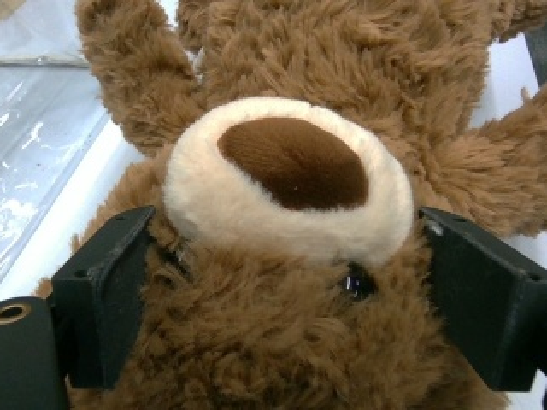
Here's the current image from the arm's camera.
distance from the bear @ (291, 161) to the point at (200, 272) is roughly 1.3 in
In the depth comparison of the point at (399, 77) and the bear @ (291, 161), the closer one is the bear @ (291, 161).
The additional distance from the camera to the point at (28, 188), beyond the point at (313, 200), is 6.0 in.
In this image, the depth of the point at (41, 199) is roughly 9.2 in.
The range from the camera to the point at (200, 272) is 3.3 in.
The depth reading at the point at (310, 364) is 3.2 in.
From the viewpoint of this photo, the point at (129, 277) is 2.9 in away.
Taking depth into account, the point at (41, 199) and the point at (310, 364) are 8.9 in apart.
